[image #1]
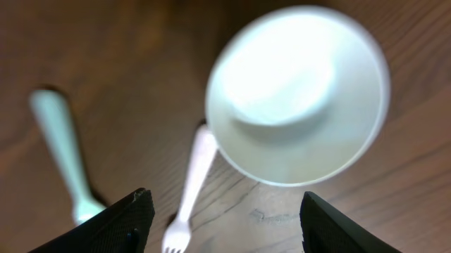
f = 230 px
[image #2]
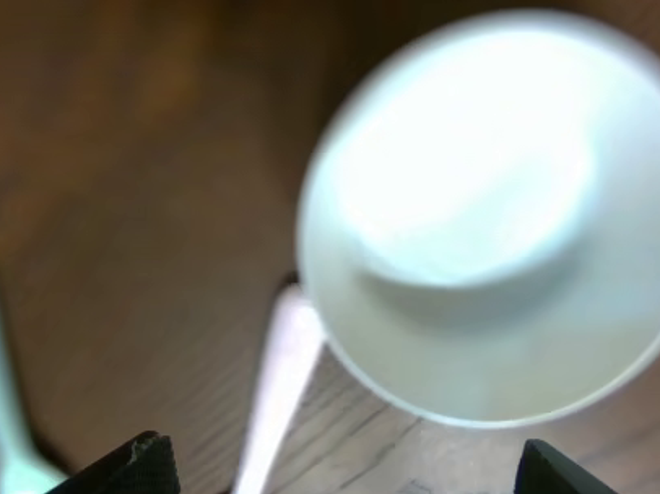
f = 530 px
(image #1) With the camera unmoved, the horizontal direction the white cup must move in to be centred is left.
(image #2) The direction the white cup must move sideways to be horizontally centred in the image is left.
